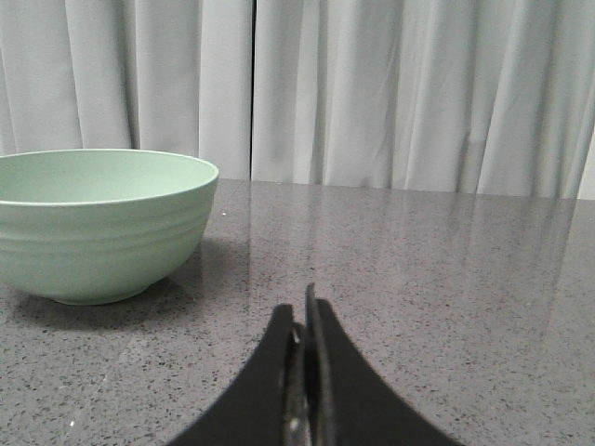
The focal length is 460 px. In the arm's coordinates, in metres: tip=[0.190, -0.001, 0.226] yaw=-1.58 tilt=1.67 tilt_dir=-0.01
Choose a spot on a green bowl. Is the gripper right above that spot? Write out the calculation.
Green bowl: pixel (99, 222)
Spot straight below the gripper: below the image
Offset right in the image: about -0.124 m
Offset up in the image: about 0.166 m
Image right, in the arm's axes = (cos(yaw), sin(yaw)) = (cos(-1.58), sin(-1.58)) = (-0.009, -1.000)
Image up, in the arm's axes = (-sin(yaw), cos(yaw)) = (1.000, -0.009)
Move = offset right * image right + offset up * image up = -0.124 * (-0.009, -1.000) + 0.166 * (1.000, -0.009) = (0.167, 0.123) m
New position = tip + move = (0.190, -0.001) + (0.167, 0.123) = (0.357, 0.122) m
Length of the move = sqrt(0.167^2 + 0.123^2) = 0.207 m
Lined up (within 0.02 m)? 0.207 >= 0.02, so no
